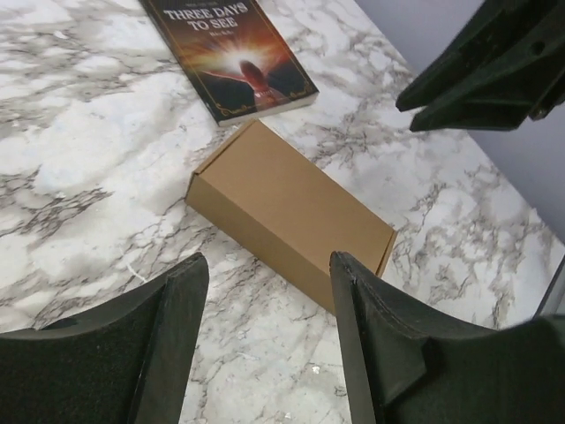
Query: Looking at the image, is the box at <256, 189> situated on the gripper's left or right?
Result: left
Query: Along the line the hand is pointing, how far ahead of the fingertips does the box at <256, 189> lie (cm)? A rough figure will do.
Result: 12 centimetres
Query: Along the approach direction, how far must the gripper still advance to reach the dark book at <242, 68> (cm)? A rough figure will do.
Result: 32 centimetres
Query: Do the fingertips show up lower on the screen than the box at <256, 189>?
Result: yes
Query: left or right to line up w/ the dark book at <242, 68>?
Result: left
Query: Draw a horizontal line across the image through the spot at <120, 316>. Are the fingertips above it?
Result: yes
